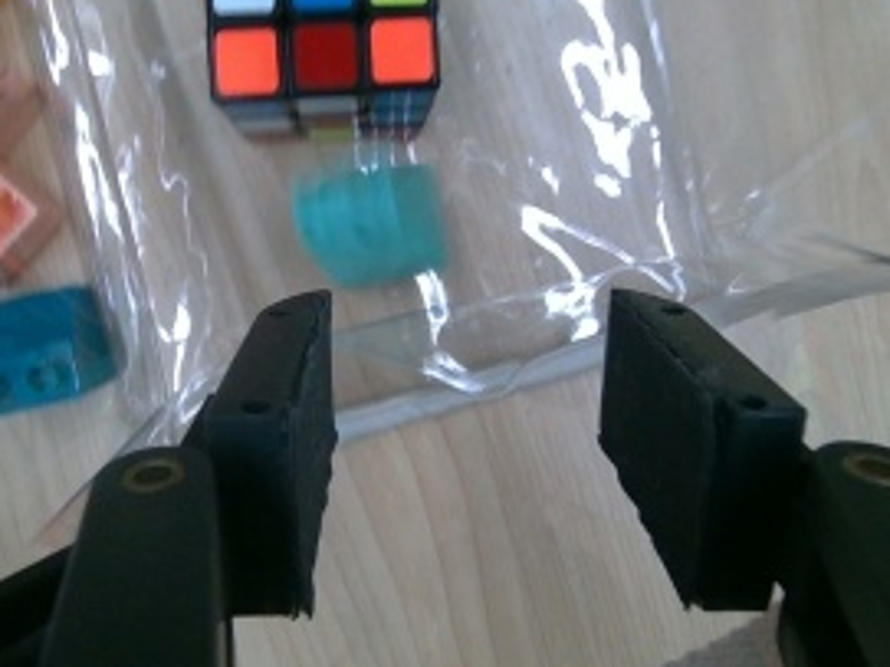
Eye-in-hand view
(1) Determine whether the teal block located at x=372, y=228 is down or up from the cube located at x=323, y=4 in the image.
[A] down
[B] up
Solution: [A] down
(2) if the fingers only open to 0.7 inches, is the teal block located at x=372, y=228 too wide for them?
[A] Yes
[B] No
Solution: [A] Yes
